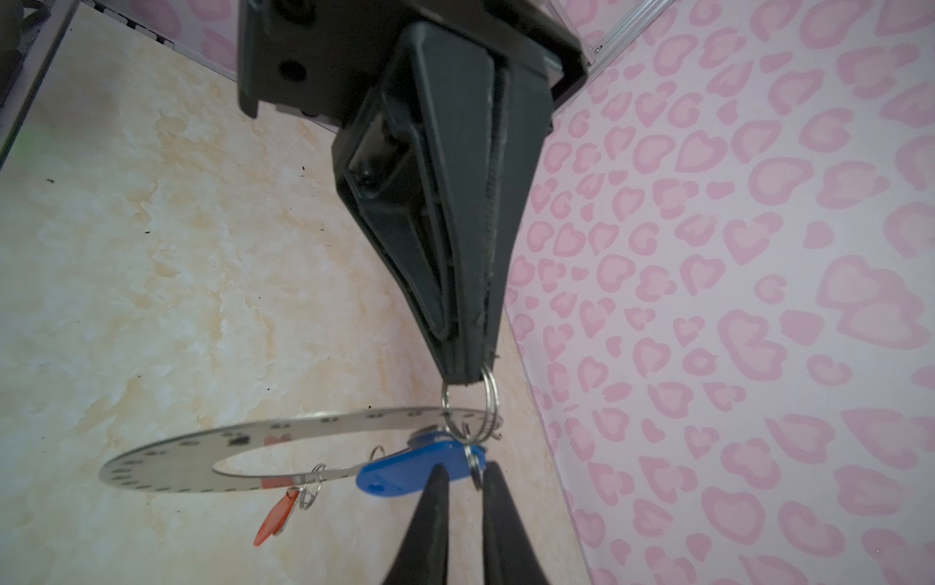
Q: Robot, how far up or down in your own frame do you need to shift to line up with the red-tagged key seen at (280, 513)? Use a full sentence.
A: Seen from the wrist camera, the red-tagged key seen at (280, 513) sits off the gripper axis vertically, at 224 millimetres down.
Q: Tell me how much farther the gripper must advance to line up with the red-tagged key seen at (280, 513). Use a full sentence.
A: The forward offset of the red-tagged key seen at (280, 513) from the gripper's fingertips along the gripper's pointing direction is 128 millimetres.
Q: In which direction and by how much should the end effector translate sideways to align with the red-tagged key seen at (280, 513)? Use a full sentence.
A: To line the gripper up with the red-tagged key seen at (280, 513), it needs to move 171 millimetres to the left.
